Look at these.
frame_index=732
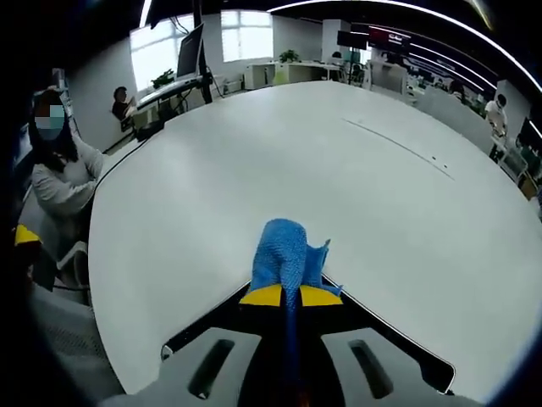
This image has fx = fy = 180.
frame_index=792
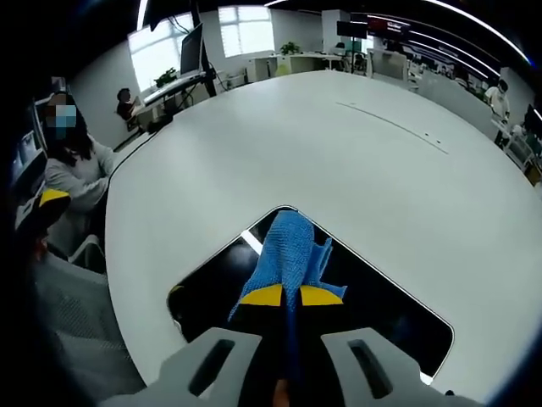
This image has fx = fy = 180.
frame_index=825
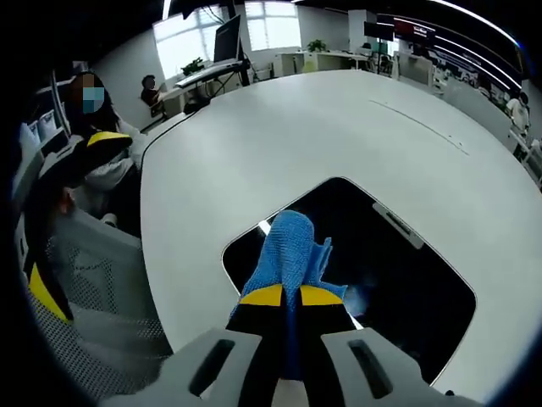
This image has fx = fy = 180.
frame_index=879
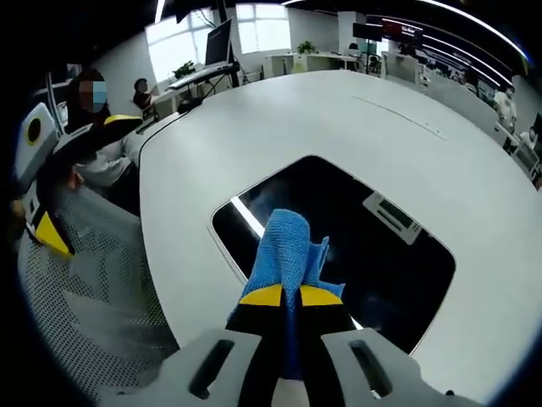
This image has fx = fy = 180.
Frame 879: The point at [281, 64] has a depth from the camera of 354.9 cm.
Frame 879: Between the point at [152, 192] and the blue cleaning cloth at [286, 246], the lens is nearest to the blue cleaning cloth at [286, 246].
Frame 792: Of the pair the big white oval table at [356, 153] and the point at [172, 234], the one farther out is the big white oval table at [356, 153].
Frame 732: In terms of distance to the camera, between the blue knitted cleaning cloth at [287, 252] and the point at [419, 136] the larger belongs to the point at [419, 136].
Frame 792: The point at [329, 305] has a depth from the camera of 7.6 cm.
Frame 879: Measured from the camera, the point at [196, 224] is 17.7 cm away.
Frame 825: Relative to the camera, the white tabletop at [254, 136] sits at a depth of 28.1 cm.
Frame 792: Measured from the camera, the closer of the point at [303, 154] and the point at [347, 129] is the point at [303, 154].
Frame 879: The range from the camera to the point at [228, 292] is 13.0 cm.
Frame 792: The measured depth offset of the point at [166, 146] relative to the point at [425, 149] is 8.4 cm.
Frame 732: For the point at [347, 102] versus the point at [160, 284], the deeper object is the point at [347, 102].
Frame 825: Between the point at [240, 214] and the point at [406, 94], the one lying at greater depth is the point at [406, 94].
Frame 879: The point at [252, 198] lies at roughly 18.5 cm from the camera.
